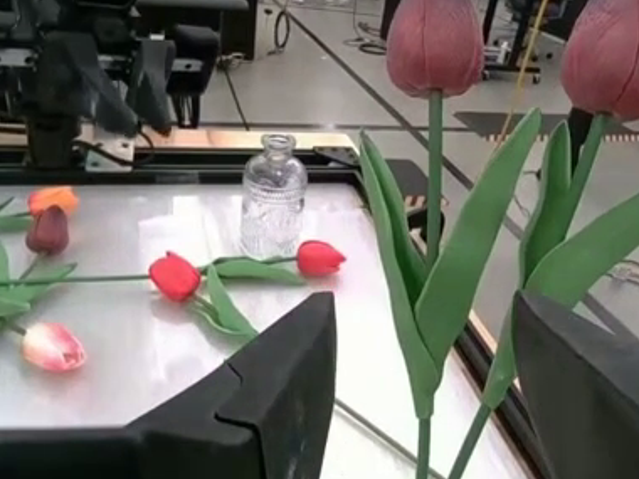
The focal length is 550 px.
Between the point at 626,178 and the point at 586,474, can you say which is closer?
the point at 586,474

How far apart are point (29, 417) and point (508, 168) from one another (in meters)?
0.377

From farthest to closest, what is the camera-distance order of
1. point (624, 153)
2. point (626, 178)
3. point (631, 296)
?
1. point (624, 153)
2. point (626, 178)
3. point (631, 296)

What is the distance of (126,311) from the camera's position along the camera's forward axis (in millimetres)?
494

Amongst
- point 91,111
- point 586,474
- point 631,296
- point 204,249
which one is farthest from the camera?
point 631,296

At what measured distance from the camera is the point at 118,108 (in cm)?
38.5

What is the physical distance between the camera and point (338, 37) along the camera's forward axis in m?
5.185

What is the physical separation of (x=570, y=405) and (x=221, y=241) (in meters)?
0.547

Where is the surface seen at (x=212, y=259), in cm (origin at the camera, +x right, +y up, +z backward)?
(-10.8, -2.0, -57.4)

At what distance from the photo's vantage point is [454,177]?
2877 millimetres

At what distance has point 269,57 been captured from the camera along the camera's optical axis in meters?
4.407

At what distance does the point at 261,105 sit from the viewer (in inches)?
135.29

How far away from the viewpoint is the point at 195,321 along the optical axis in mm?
492

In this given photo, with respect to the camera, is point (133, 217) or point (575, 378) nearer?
point (575, 378)

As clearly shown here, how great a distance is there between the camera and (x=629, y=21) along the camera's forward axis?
0.499 ft

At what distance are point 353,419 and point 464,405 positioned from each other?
9.6 cm

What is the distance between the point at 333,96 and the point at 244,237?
11.062ft

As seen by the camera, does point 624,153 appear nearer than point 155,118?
No

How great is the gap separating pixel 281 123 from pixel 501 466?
2.984m

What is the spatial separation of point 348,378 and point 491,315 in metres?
1.649

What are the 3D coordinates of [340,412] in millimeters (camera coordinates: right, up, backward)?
(17, -134, -424)

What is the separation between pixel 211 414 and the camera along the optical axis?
6.2cm

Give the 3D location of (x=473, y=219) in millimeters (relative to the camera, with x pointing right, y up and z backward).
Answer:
(44, 6, -150)
